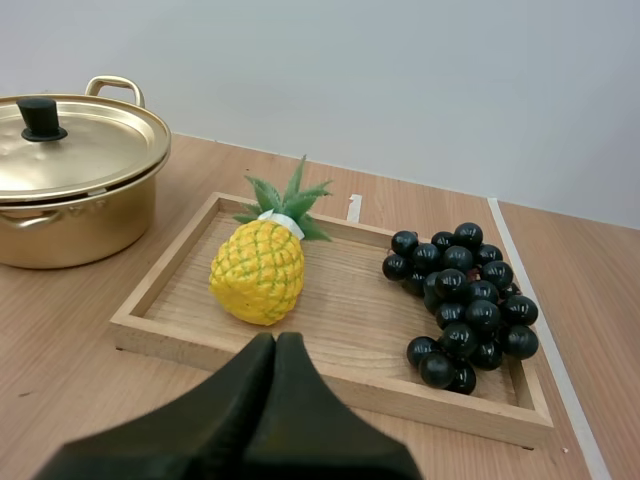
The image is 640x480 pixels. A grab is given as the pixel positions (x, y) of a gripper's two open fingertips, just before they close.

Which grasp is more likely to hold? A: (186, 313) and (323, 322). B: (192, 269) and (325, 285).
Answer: B

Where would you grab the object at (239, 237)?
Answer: [[196, 274], [318, 280]]

